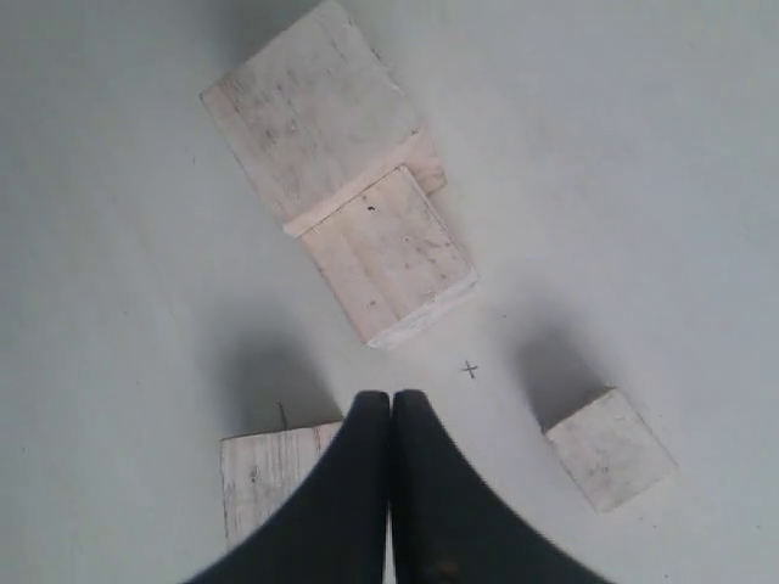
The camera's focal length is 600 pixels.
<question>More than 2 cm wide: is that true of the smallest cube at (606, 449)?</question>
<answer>Yes.</answer>
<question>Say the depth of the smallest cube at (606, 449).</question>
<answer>252 mm.</answer>
